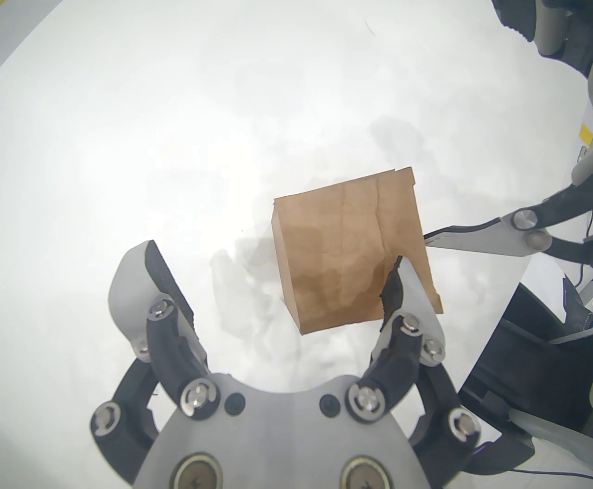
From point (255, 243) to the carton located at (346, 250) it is 3.9 inches.
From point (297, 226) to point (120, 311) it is 3.7 inches.
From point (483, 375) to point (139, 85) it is 33.1 inches.
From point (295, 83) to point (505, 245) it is 8.8 inches.
